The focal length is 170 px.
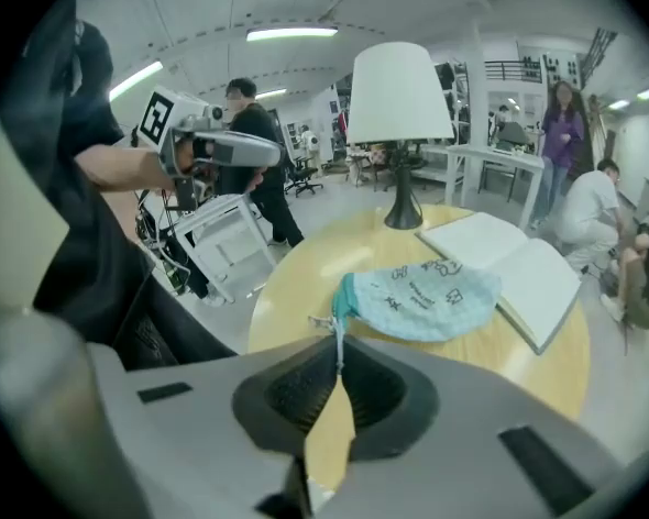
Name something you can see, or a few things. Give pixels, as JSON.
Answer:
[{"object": "thin zipper pull cord", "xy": [337, 328]}, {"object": "pouch", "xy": [421, 298]}]

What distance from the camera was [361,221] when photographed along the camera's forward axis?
0.445m

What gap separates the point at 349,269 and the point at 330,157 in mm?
6444

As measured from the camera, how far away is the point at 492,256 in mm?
212

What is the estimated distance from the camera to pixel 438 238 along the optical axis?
29.6cm

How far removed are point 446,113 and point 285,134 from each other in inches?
237.56

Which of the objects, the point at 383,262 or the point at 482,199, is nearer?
the point at 383,262

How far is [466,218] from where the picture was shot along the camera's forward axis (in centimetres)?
31.7

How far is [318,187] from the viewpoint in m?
3.731

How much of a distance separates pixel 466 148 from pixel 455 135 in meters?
1.025

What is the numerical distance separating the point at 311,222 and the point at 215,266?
1509 mm

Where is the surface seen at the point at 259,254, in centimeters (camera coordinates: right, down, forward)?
(-82.7, -6.0, 204.6)

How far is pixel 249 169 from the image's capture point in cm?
20.0

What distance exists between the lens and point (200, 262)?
3.904 feet

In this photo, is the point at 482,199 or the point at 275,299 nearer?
the point at 275,299

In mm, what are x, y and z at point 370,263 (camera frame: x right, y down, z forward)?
(88, 8, 312)

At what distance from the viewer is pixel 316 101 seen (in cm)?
435.2

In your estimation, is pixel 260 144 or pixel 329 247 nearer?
pixel 260 144
